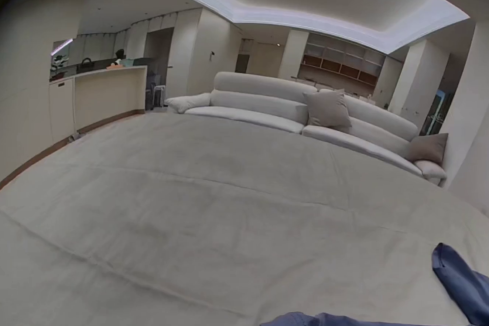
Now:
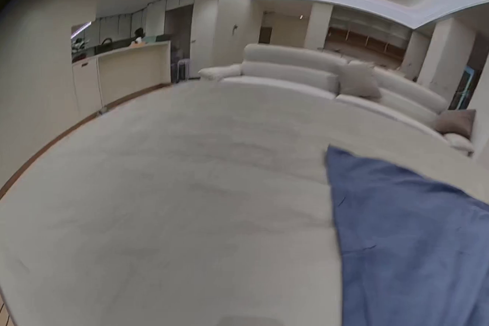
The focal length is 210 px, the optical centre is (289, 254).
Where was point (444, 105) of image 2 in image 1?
[415, 132]
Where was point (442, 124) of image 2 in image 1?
[413, 152]
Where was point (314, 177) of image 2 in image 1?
[202, 288]
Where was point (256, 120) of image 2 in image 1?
[171, 178]
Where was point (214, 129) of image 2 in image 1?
[117, 198]
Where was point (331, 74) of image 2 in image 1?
[301, 103]
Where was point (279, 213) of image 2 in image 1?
out of view
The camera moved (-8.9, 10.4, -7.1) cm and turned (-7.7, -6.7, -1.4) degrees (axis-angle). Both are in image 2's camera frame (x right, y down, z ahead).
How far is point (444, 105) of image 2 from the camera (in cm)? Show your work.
In image 1: (415, 132)
Lens distortion: too large to triangulate
Depth: about 148.1 cm
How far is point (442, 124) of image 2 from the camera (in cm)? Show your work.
In image 1: (413, 152)
Lens distortion: too large to triangulate
Depth: about 141.2 cm
